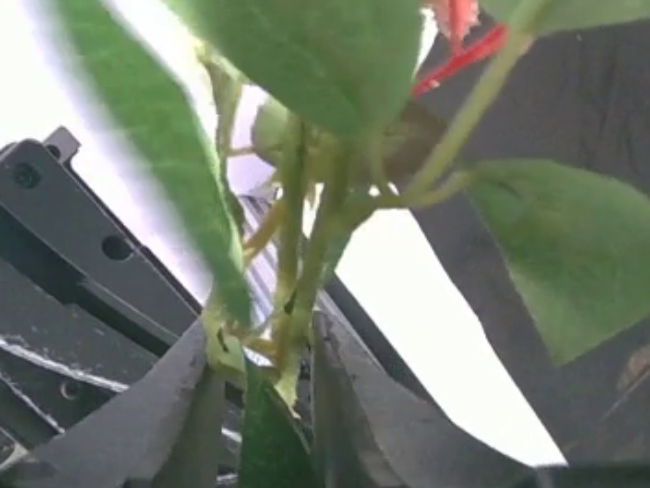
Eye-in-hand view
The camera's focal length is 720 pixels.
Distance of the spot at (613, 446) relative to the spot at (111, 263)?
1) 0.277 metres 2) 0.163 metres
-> 1)
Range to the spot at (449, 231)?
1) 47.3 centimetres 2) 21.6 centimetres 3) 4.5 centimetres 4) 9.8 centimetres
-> 1)
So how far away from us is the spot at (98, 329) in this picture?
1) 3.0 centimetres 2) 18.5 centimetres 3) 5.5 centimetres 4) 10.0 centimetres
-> 2)
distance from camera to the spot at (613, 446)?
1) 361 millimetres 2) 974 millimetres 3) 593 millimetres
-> 1)
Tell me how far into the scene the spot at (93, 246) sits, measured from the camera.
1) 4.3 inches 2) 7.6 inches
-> 2)
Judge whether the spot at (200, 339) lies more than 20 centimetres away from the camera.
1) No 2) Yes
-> 1)
